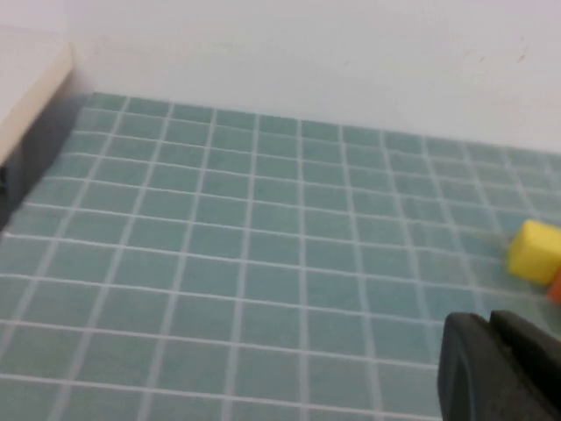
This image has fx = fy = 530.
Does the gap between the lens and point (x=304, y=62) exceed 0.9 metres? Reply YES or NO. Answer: NO
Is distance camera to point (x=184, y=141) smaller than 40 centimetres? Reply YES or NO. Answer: NO
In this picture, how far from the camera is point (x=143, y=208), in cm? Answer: 45.6 centimetres
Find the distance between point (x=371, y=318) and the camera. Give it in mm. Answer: 399 millimetres
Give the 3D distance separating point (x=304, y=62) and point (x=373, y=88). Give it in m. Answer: 0.084 metres
